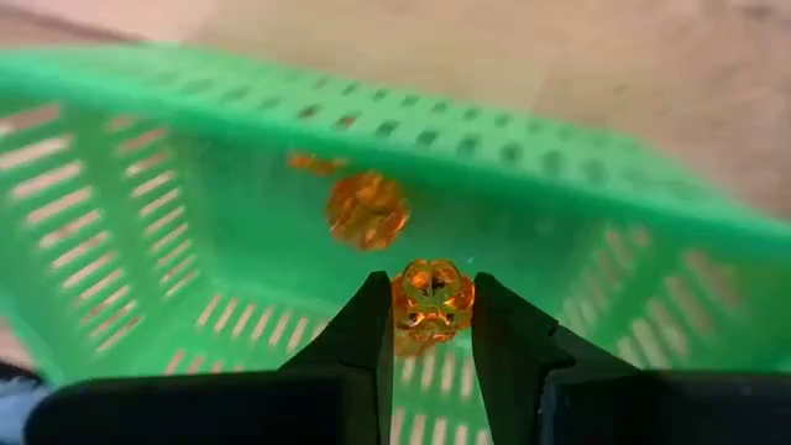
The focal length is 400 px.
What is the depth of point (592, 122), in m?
0.09
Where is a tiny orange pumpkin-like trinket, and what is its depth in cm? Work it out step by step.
Pixel: (433, 289)
Opposite edges: (433, 261), (433, 345)
Apparent size = 345 − 261 = 84 px
Actual size ≈ 2.2 cm
Distance = focal length × actual size / apparent size = 400 × 2.2 / 84 = 10.5 cm
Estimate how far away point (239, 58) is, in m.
0.10
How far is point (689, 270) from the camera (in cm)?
7.8
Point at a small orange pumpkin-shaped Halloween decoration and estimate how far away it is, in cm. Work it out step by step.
Pixel: (366, 208)
Opposite edges: (333, 193), (401, 227)
Apparent size = √((401 − 333)² + (227 − 193)²) = 76 px
Actual size ≈ 2.2 cm
Distance = focal length × actual size / apparent size = 400 × 2.2 / 76 = 11.6 cm
